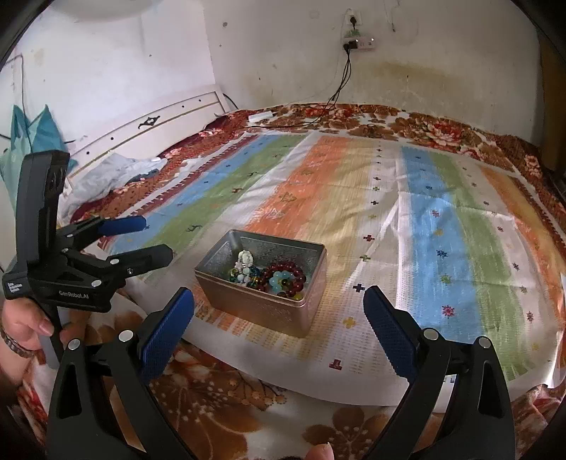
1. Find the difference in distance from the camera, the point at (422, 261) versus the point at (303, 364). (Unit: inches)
Estimated 4 in.
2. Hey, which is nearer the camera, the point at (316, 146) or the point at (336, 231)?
That's the point at (336, 231).
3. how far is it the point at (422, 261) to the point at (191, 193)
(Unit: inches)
Estimated: 23 in.
